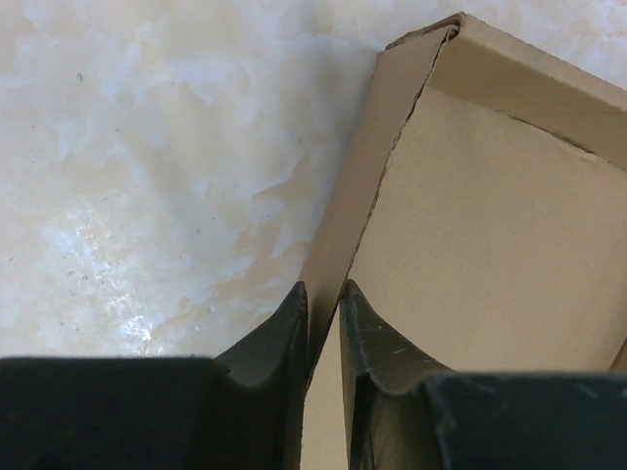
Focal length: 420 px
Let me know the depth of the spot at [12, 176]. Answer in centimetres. Roughly 16.7 cm from the viewpoint.
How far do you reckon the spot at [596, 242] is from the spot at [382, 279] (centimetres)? Around 10.7 cm, point to point.
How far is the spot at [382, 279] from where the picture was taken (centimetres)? 18.7 cm.
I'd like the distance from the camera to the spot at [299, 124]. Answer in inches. Depth: 6.9 in.
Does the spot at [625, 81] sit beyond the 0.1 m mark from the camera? Yes
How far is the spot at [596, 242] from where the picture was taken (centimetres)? Around 19.7 cm.
